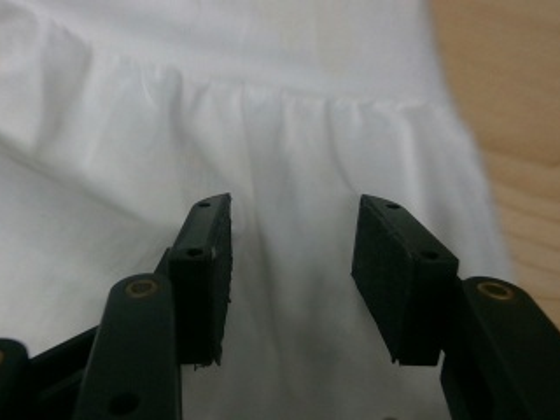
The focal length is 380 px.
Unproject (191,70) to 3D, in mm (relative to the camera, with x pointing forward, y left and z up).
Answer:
(142, 34, 53)

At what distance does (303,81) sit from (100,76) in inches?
3.02

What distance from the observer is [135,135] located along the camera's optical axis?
123 millimetres

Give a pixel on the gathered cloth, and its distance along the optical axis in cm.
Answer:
(62, 132), 12.0 cm

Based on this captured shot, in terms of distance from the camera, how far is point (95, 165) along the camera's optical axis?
11.4 cm

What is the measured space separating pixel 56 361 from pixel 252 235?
6.0cm

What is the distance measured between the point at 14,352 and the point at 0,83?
11.3 cm

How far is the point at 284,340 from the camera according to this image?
9.7 centimetres

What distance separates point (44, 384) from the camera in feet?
0.194

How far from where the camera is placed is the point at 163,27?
15.6cm

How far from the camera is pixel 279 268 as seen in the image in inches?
4.11

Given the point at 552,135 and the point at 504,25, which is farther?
the point at 504,25

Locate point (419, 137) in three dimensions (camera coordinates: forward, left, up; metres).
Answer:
(0.150, -0.053, 0.028)

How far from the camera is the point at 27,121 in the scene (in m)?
0.119

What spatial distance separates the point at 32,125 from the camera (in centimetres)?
11.8

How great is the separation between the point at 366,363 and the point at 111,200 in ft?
0.271

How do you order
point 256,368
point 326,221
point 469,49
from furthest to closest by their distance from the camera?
point 469,49 > point 326,221 > point 256,368

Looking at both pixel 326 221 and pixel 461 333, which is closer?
pixel 461 333
